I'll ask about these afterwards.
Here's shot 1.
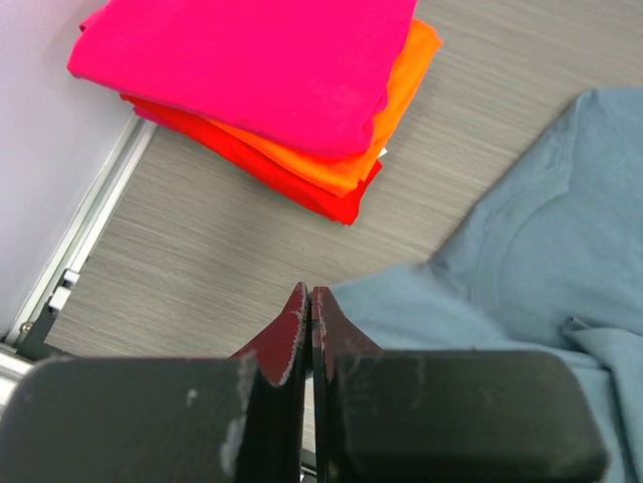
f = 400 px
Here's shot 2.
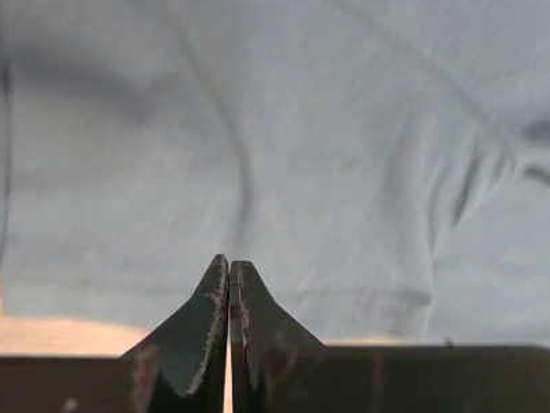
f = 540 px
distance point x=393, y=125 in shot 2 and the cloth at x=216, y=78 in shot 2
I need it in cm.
7.8

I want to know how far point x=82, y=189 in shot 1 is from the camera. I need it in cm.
42.2

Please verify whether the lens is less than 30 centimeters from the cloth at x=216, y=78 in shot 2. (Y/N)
Y.

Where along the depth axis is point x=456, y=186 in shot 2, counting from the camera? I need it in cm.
24.8

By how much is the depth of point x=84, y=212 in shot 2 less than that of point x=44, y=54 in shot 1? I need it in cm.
12.0

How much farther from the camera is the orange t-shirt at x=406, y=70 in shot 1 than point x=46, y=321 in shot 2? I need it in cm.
12.1

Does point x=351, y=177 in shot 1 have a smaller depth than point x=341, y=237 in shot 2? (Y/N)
N.

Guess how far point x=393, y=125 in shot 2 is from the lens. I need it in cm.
22.6

